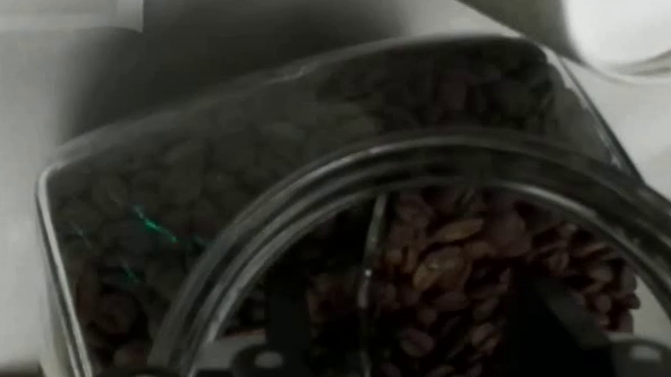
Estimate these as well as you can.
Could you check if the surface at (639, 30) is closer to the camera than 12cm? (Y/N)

N

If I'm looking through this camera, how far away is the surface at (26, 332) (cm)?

About 28.8cm

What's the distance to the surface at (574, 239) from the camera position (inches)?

About 8.1in

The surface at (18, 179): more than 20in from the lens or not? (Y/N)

N

